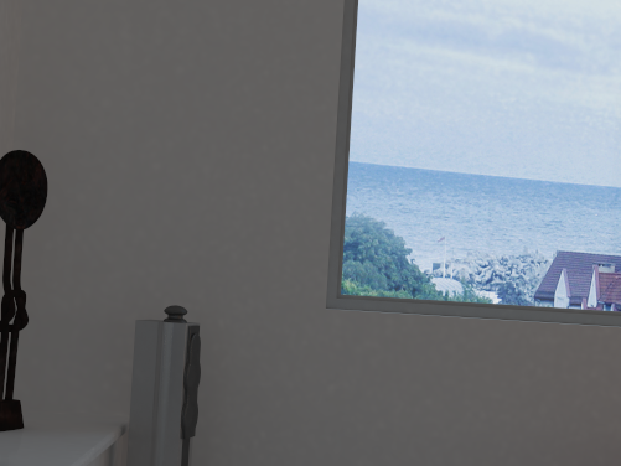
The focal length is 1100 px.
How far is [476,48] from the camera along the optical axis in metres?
5.25

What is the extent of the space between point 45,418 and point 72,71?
1608 millimetres

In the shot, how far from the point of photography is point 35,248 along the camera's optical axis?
199 inches

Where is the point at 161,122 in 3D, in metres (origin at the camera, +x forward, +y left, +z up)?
(5.09, 0.69, 0.51)

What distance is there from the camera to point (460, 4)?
5.26 metres

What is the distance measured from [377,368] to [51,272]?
1.57 meters

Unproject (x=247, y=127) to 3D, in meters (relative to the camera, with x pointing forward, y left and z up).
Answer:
(5.09, 0.29, 0.49)

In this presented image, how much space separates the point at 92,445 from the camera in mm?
4091

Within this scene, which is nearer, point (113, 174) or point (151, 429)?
point (151, 429)

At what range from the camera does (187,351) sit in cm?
460

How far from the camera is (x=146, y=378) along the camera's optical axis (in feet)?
15.1

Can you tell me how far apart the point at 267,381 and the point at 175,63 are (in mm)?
1530

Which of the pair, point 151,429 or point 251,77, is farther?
point 251,77

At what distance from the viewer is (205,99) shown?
201 inches

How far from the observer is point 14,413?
14.3ft

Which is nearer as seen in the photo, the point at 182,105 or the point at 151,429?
the point at 151,429

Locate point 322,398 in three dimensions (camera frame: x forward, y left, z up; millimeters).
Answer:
(5041, -56, -760)

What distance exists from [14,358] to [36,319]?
0.67 meters

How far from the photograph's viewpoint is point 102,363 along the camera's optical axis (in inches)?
198

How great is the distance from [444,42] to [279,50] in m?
0.79

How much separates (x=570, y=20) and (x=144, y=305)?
240cm
